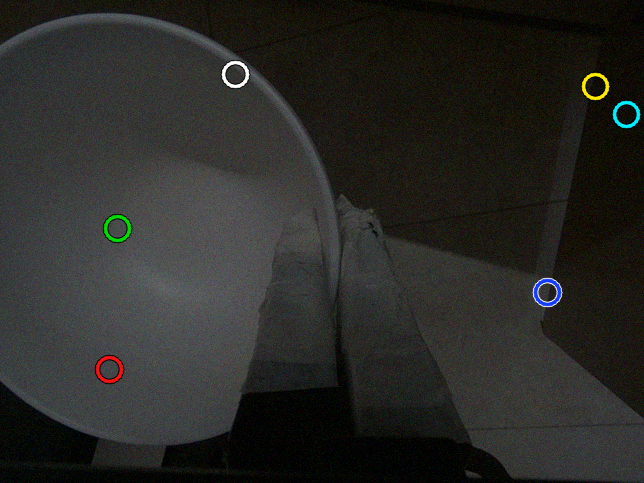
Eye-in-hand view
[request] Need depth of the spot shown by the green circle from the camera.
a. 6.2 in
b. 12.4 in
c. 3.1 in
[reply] a.
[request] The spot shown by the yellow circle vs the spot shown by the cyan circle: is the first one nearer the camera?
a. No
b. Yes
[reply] a.
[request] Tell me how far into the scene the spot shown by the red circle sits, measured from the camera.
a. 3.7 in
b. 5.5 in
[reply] b.
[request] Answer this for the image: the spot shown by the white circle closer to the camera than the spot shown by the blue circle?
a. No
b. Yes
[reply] b.
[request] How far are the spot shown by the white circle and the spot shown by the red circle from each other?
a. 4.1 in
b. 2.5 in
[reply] a.
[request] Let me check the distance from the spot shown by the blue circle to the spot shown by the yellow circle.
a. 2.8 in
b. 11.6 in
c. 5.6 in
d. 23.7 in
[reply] b.
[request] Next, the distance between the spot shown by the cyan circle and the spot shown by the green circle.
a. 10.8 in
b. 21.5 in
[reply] b.
